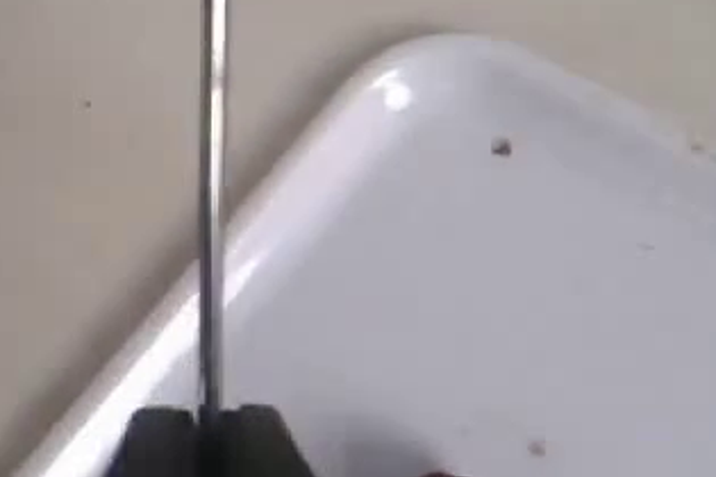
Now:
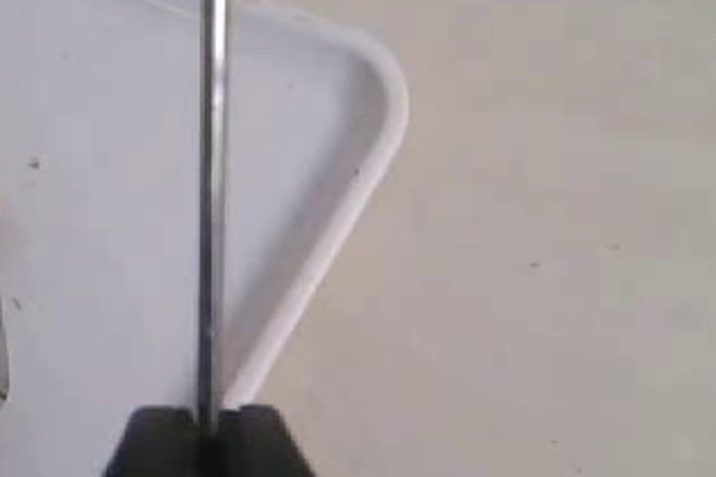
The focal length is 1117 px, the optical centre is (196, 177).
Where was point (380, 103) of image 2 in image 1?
out of view
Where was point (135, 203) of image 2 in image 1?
out of view
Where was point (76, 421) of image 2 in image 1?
out of view
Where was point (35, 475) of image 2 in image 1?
out of view
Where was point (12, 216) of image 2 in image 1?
out of view
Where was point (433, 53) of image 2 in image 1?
out of view
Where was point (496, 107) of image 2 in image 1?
out of view
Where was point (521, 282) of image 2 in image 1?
out of view
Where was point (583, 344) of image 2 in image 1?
out of view
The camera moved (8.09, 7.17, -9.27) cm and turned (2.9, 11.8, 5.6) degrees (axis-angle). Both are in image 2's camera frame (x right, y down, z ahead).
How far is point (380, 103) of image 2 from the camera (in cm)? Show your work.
In image 1: out of view, so can't triangulate
Depth ≈ 32.7 cm
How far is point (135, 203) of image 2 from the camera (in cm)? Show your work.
In image 1: out of view, so can't triangulate
Depth ≈ 33.5 cm
